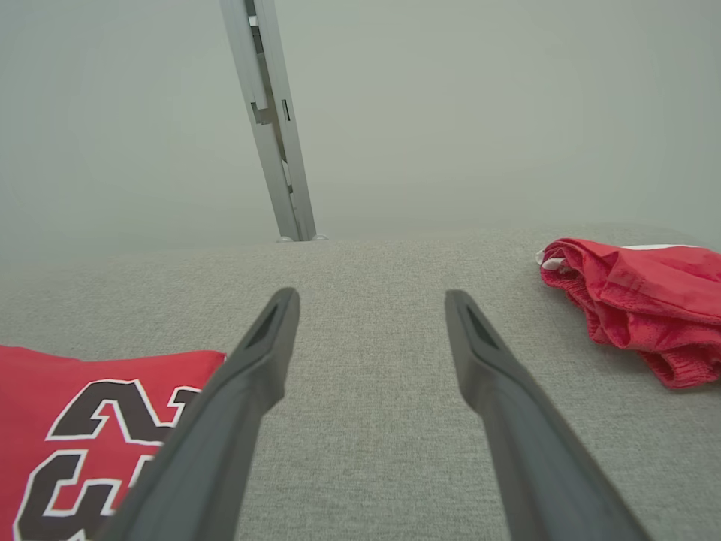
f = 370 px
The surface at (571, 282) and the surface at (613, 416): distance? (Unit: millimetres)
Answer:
104
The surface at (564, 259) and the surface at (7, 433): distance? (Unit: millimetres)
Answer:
377
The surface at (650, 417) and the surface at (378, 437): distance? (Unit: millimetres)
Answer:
154
